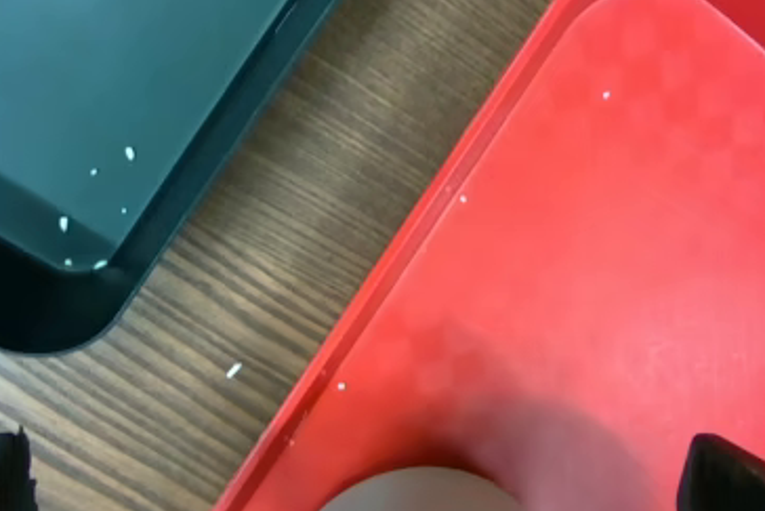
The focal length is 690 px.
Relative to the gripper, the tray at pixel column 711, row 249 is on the right.
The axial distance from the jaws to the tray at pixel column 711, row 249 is 14 centimeters.
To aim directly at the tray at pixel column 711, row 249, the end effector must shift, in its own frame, down.
